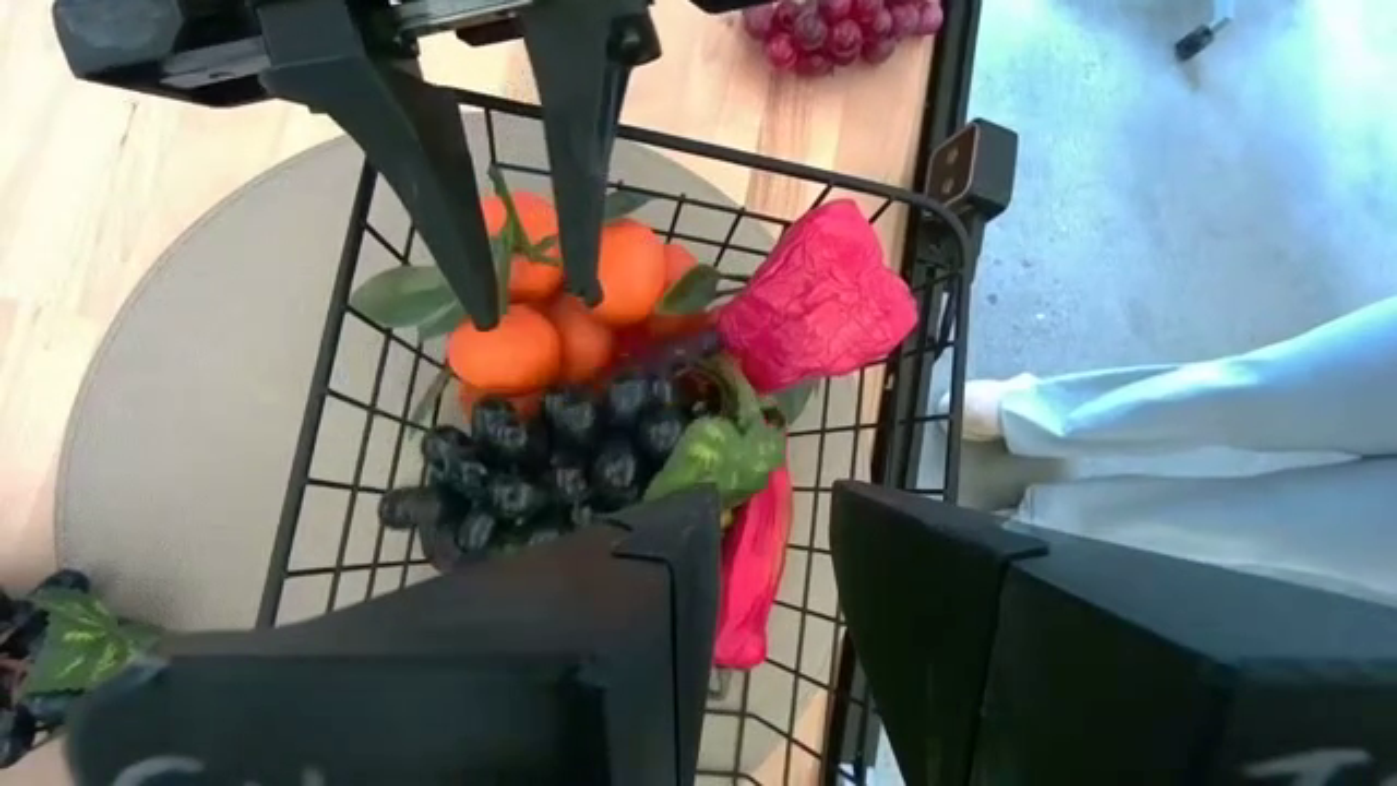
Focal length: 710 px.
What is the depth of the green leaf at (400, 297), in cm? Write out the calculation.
Real size ≈ 2.2 cm
Endpoints: (385, 271), (417, 324)
Size in the image = sqrt((417 - 385)^2 + (324 - 271)^2) = 62 px
Depth = focal length * real size / size in the image = 710 * 2.2 / 62 = 25.2 cm
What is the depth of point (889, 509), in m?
0.086
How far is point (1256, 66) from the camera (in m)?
1.863
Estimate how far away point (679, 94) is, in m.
0.406
